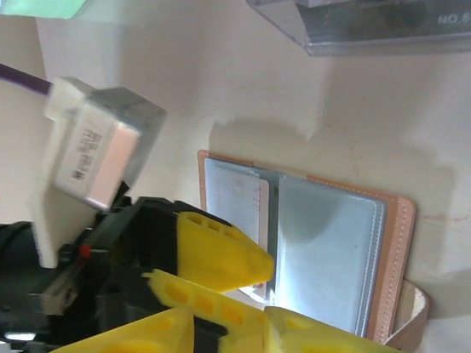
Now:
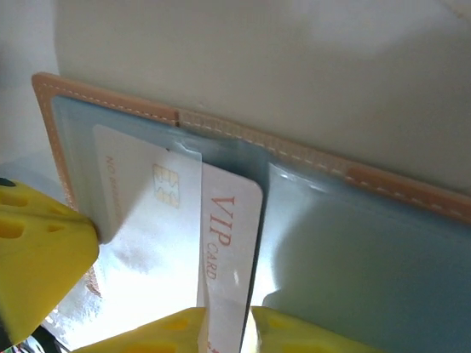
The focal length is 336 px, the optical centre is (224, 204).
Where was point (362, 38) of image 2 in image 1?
[305, 133]
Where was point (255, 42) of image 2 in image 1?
[277, 135]
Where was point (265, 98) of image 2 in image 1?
[281, 153]
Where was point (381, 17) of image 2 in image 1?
[308, 127]
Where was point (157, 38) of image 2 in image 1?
[247, 135]
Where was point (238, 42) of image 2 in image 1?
[272, 135]
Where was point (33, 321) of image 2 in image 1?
moved
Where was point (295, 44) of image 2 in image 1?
[288, 135]
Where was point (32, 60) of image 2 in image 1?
[198, 145]
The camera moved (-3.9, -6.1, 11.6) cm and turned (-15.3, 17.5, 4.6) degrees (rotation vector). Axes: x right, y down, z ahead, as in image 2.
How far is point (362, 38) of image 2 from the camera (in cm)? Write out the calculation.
Same point in image 1: (305, 133)
Lens distortion: small
Without the rotation = (305, 133) rotated by (15.3, -17.5, -4.6) degrees = (193, 31)
Parallax in x = 193 − 362 = -169 px
Pixels from centre = 193 − 224 = -31 px
Depth = (focal length × move right − pixels from centre × move ahead) ÷ parallax = (336 × (-3.9) − (-31) × 11.6) ÷ (-169) = (-1310.4 − (-359.6)) ÷ (-169) = -950.8 ÷ (-169) = 5.6 cm
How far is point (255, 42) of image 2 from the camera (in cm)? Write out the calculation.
Same point in image 1: (277, 135)
Lens distortion: small
Without the rotation = (277, 135) rotated by (15.3, -17.5, -4.6) degrees = (163, 33)
Parallax in x = 163 − 255 = -92 px
Pixels from centre = 163 − 224 = -61 px
Depth = (focal length × move right − pixels from centre × move ahead) ÷ parallax = (336 × (-3.9) − (-61) × 11.6) ÷ (-92) = (-1310.4 − (-707.6)) ÷ (-92) = -602.8 ÷ (-92) = 6.6 cm
